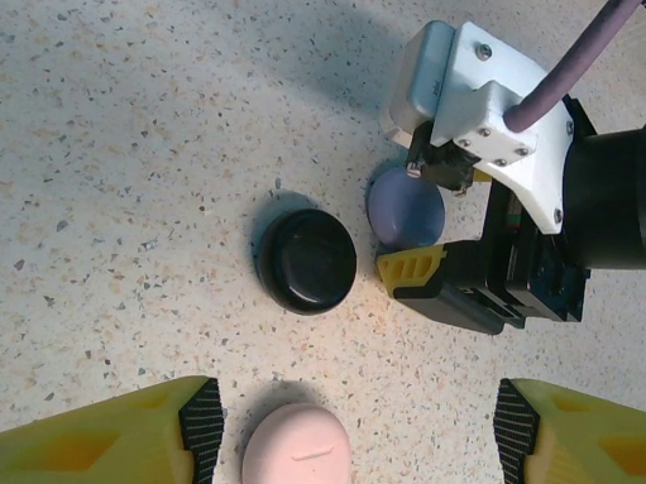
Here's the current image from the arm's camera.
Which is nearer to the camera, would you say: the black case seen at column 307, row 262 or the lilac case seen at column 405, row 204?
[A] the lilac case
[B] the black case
B

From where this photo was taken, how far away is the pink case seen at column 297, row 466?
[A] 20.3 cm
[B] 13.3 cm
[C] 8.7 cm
A

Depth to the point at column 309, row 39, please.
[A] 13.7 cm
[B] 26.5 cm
B

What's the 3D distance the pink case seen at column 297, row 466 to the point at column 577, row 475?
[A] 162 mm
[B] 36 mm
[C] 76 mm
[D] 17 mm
A

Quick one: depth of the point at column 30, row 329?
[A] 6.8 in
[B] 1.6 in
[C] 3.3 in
A

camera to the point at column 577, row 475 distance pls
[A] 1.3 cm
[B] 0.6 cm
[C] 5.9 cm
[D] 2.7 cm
C

